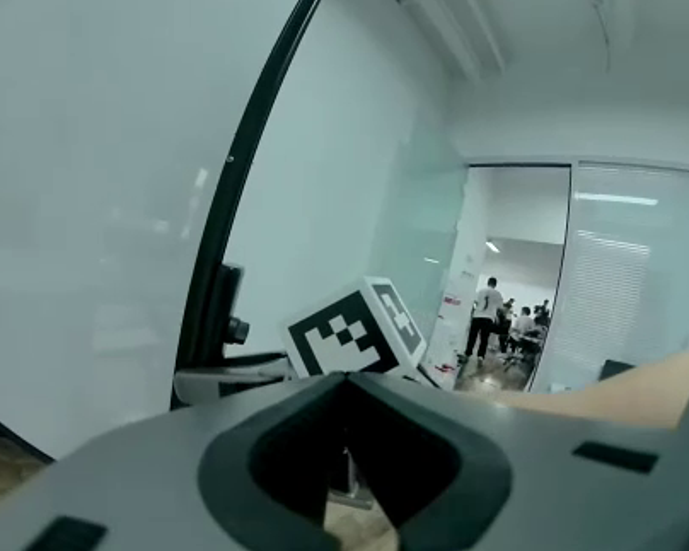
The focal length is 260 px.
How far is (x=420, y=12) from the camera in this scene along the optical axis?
62.84 inches

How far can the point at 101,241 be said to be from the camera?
763mm

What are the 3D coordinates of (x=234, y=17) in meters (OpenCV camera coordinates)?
(-0.536, -1.227, 0.819)

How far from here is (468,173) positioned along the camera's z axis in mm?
2104

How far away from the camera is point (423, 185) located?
5.826 feet

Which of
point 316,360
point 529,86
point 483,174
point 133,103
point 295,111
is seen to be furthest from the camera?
point 483,174

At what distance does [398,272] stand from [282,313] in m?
0.828

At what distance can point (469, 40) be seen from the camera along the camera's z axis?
174.3 centimetres

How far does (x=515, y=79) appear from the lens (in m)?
1.777

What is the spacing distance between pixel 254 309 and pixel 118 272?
2.197 ft

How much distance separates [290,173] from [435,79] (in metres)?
1.944

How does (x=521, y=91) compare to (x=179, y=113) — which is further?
(x=521, y=91)

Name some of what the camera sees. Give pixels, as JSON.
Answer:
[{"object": "glass wall stand distant people", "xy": [495, 311]}, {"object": "board", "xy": [65, 147]}]

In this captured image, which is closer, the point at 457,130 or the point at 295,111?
the point at 295,111

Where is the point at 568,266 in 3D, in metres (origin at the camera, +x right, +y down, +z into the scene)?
(1.586, -0.019, 1.495)

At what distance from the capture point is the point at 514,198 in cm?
226.9

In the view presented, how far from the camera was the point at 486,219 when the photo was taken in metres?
2.514

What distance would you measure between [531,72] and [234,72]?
8.599 ft
